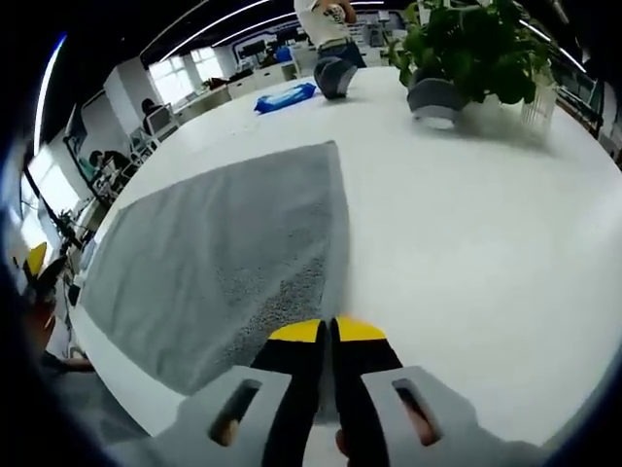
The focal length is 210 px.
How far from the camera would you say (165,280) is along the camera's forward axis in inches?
7.56

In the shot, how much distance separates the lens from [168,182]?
0.39 meters

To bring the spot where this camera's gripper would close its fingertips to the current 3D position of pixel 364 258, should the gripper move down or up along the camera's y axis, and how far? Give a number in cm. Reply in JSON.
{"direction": "up", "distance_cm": 3.0}

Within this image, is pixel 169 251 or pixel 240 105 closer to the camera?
pixel 169 251

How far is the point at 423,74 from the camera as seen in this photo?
292 mm

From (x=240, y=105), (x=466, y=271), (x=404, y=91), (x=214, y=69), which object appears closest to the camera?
(x=466, y=271)

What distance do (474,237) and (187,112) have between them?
3.67m

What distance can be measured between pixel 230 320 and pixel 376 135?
1.003 feet

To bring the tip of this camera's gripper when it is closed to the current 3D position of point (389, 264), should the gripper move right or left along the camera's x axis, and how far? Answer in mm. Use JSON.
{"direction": "right", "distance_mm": 43}

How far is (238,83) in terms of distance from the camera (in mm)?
2085

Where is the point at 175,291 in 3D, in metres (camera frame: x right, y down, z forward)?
(-0.164, 0.072, 0.180)

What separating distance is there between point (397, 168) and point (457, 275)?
0.14 metres

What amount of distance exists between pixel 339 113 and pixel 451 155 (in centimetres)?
24.1

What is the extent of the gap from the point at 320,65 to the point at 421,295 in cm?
60.1

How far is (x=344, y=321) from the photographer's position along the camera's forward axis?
10.3cm

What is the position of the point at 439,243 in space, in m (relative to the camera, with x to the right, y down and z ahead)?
(0.103, 0.014, 0.159)

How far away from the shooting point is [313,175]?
251 mm

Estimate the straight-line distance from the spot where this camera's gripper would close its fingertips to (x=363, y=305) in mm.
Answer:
26

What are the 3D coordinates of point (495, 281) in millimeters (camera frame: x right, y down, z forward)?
(145, 45, 122)

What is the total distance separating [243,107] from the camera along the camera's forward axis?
632 mm

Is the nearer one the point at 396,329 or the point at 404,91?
the point at 396,329

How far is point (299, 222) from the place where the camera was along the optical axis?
0.676 ft

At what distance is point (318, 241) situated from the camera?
0.18m

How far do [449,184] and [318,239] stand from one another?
15.9cm

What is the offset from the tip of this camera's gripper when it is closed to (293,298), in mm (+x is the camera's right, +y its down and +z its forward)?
(-34, 1, 29)

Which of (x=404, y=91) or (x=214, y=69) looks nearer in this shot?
(x=404, y=91)

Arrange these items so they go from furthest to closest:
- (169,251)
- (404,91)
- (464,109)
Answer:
(404,91) > (464,109) > (169,251)
